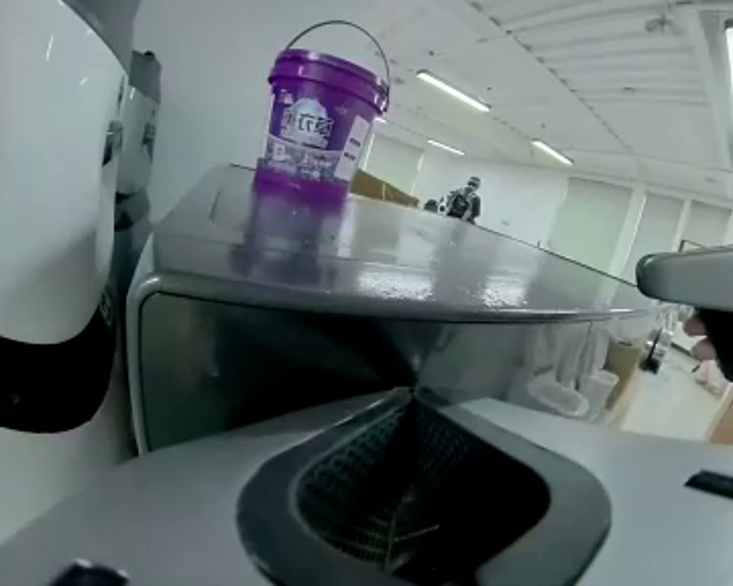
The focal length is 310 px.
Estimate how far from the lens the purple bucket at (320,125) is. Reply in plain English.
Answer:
The purple bucket at (320,125) is at a depth of 0.33 metres.
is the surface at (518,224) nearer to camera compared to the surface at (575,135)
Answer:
Nope.
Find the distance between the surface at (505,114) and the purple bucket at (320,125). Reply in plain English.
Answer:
The distance from the surface at (505,114) to the purple bucket at (320,125) is 4.54 metres.
